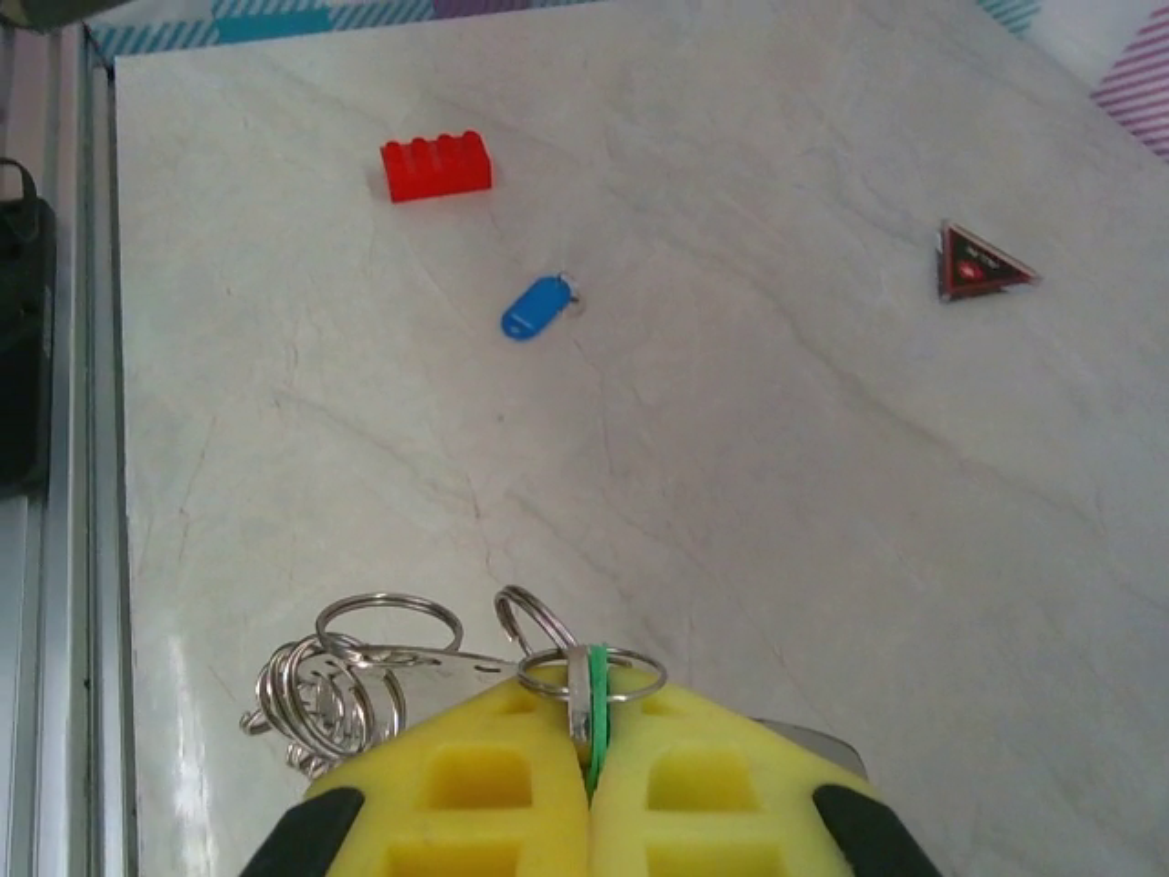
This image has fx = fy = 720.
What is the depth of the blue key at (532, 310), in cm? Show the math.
Physical size ≈ 4.8 cm
Endpoints: (505, 335), (567, 281)
Size in the image = √((567 − 505)² + (335 − 281)²) = 82 px
Distance = focal length × physical size ÷ size in the image = 720 × 4.8 ÷ 82 = 42.1 cm
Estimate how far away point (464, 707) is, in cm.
7.9
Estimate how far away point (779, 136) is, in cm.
50.6
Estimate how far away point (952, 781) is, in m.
0.283
